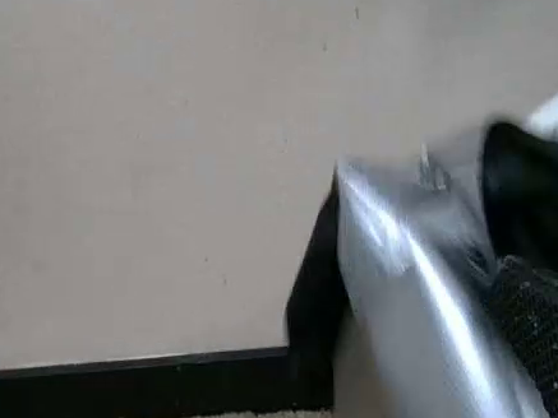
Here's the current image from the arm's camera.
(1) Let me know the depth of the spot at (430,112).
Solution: Approximately 0.546 meters.
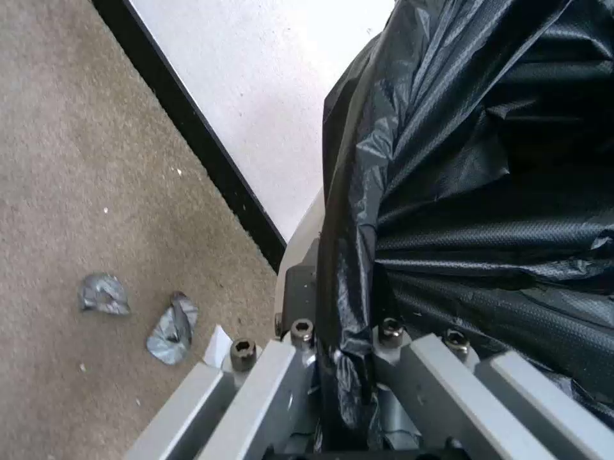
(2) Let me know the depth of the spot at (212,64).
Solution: Approximately 0.471 meters.
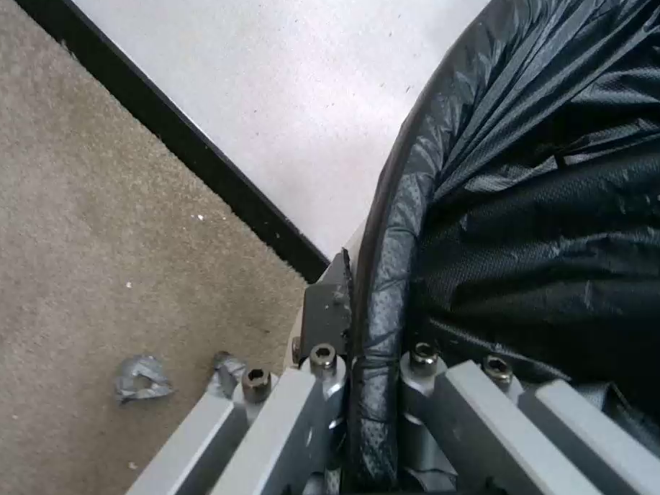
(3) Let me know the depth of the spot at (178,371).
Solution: Approximately 0.409 meters.
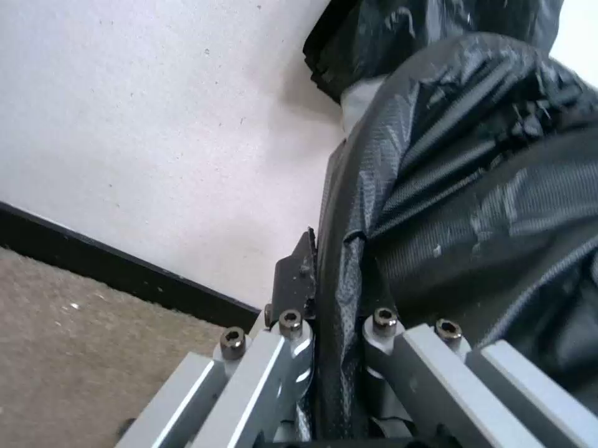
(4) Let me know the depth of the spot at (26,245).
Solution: Approximately 0.427 meters.
